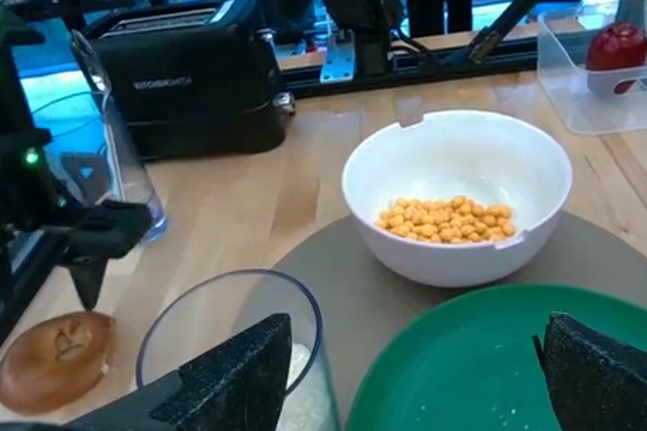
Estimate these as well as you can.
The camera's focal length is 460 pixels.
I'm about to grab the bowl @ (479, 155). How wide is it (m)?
I'd put it at 0.175 m.
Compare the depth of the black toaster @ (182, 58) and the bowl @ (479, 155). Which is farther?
That's the black toaster.
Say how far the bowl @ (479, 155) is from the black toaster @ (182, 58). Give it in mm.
I get 356 mm.
